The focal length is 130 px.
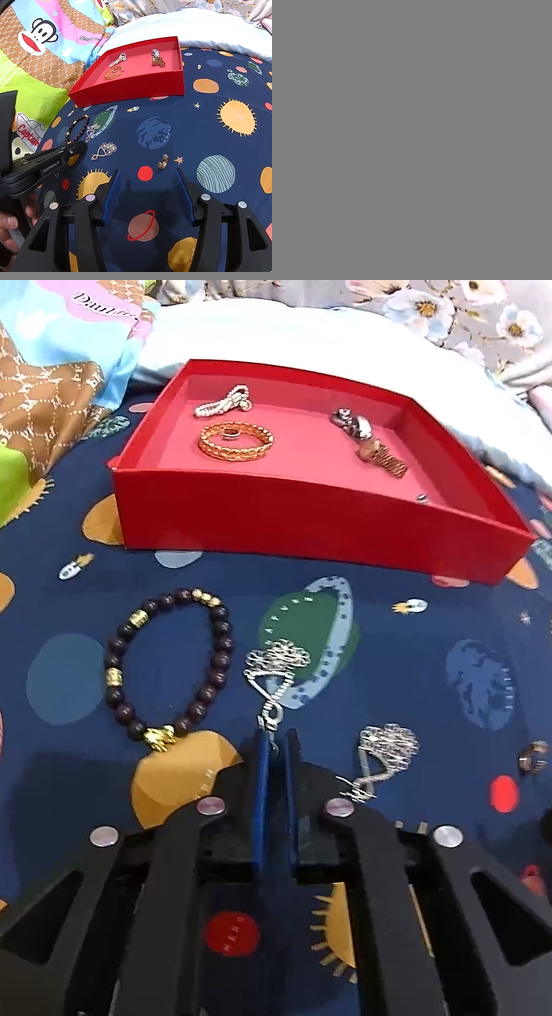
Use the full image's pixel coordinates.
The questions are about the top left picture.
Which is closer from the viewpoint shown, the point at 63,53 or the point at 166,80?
the point at 166,80

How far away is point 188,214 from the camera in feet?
0.218

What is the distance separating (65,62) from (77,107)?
0.277 m

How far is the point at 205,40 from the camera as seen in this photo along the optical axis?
269mm

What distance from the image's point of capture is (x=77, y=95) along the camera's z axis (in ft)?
0.821

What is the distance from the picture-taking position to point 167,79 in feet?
0.608

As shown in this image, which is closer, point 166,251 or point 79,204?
point 79,204

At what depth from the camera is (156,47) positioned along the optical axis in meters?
0.334

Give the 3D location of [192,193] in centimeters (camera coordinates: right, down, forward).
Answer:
(3.8, 4.0, 7.6)

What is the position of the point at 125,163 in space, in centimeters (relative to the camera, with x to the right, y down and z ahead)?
(-1.4, 3.8, 17.4)

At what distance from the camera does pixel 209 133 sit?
15.5 cm

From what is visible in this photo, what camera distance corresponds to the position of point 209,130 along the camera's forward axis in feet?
0.515

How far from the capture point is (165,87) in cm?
19.8

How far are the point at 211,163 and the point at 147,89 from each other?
0.153 m

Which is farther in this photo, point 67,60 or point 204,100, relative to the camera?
point 67,60

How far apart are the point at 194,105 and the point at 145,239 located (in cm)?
20.0

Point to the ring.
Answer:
(163, 163)

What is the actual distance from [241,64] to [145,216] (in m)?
0.395

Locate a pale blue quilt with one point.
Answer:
(220, 31)
